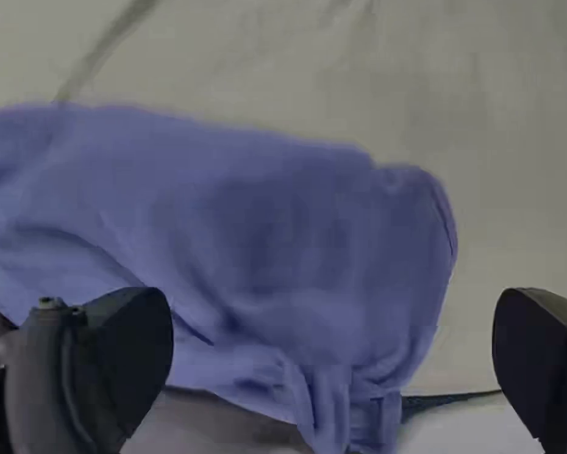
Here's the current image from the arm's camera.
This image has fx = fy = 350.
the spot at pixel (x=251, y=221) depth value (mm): 204
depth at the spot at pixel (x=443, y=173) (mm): 191
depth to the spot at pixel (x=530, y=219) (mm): 188
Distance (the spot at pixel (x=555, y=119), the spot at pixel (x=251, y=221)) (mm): 214
